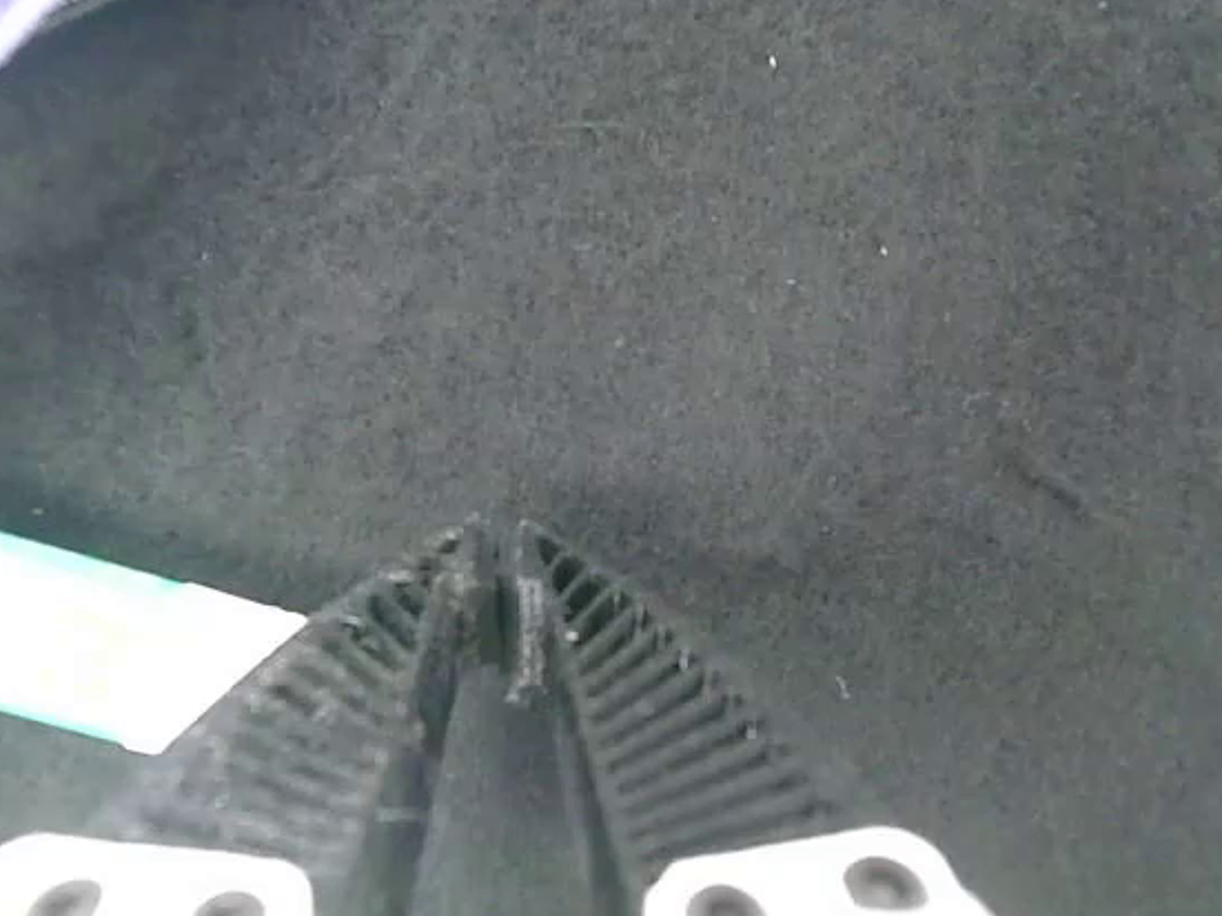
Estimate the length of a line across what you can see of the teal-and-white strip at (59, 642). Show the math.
Actual span ≈ 2.2 cm
Edge pixels: (38, 720), (83, 555)
Apparent span = √((83 − 38)² + (720 − 555)²) = 171 px
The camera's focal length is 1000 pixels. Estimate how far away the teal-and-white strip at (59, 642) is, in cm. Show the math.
Distance = focal length × actual span ÷ apparent span = 1000 × 2.2 ÷ 171 = 12.9 cm
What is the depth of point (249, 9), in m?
0.143
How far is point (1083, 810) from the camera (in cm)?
14.8
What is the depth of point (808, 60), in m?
0.151
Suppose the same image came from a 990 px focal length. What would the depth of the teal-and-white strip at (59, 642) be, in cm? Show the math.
Distance = focal length × actual span ÷ apparent span = 990 × 2.2 ÷ 171 = 12.7 cm
